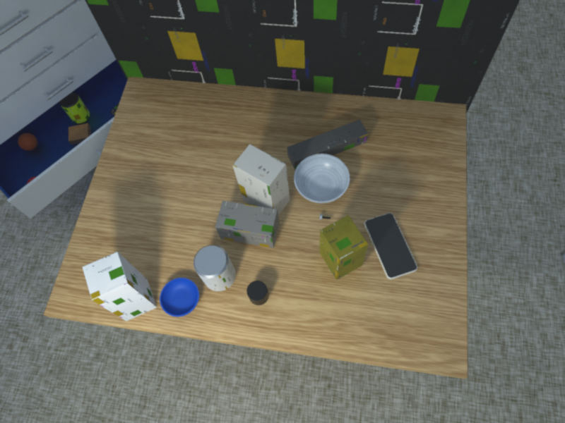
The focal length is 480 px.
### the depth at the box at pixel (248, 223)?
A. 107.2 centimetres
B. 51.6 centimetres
A.

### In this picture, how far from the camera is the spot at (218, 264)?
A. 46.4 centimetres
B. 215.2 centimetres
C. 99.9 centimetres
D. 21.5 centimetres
C.

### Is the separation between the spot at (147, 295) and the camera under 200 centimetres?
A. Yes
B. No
A.

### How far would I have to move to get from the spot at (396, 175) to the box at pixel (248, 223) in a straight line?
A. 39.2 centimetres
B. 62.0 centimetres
A.

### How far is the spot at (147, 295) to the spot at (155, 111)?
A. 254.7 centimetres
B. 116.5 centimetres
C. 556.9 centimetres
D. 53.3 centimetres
D.

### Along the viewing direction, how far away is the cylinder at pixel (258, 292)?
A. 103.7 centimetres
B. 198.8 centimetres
A.

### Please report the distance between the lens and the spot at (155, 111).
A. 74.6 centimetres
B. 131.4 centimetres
B.

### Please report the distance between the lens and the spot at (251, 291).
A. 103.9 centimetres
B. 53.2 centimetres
A.

